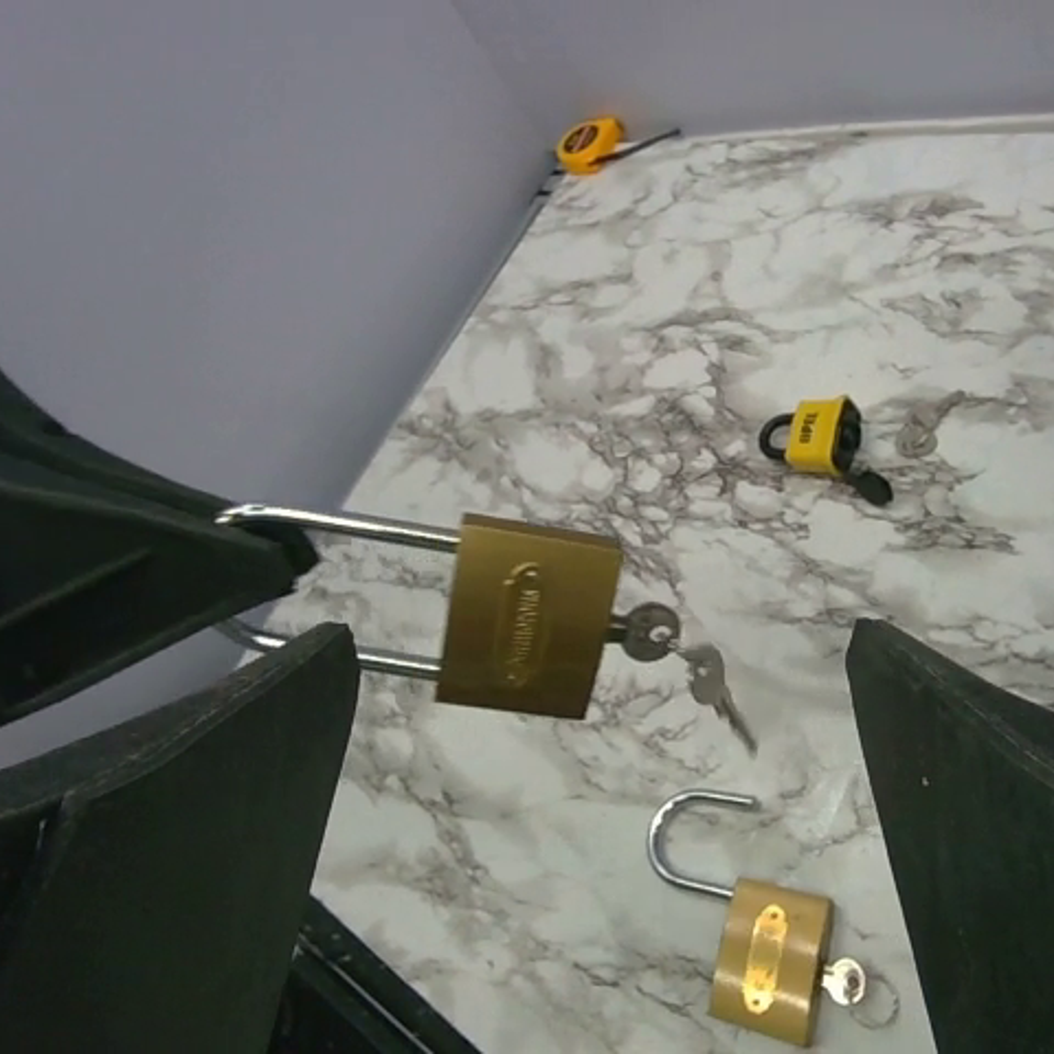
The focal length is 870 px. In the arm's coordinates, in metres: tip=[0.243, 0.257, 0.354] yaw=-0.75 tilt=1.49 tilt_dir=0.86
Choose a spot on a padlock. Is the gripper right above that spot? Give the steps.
Padlock: at (771, 960)
Going straight down, the gripper lands at: (950, 947)
Error right in the picture ≈ -0.082 m
Error up in the picture ≈ -0.001 m
Picture right, in the arm's axes = (cos(yaw), sin(yaw)) = (cos(-0.75), sin(-0.75)) = (0.732, -0.682)
Picture up, in the arm's axes = (-sin(yaw), cos(yaw)) = (0.682, 0.732)
Move = error right · picture right + error up · picture up = -0.082 · (0.732, -0.682) + (-0.001) · (0.682, 0.732) = (-0.061, 0.055) m
New position = tip + move = (0.243, 0.257) + (-0.061, 0.055) = (0.182, 0.312) m
Length of the move = √((-0.061)² + 0.055²) = 0.082 m
Lined up (within 0.02 m)? 0.082 ≥ 0.02, so no
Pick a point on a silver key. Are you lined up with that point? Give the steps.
Silver key: at (708, 664)
Going straight down, the gripper lands at: (950, 947)
Error right in the picture ≈ -0.108 m
Error up in the picture ≈ 0.166 m
Picture right, in the arm's axes = (cos(yaw), sin(yaw)) = (cos(-0.75), sin(-0.75)) = (0.732, -0.682)
Picture up, in the arm's axes = (-sin(yaw), cos(yaw)) = (0.682, 0.732)
Move = error right · picture right + error up · picture up = -0.108 · (0.732, -0.682) + 0.166 · (0.682, 0.732) = (0.034, 0.195) m
New position = tip + move = (0.243, 0.257) + (0.034, 0.195) = (0.277, 0.452) m
Length of the move = √(0.034² + 0.195²) = 0.198 m
Lined up (within 0.02 m)? 0.198 ≥ 0.02, so no
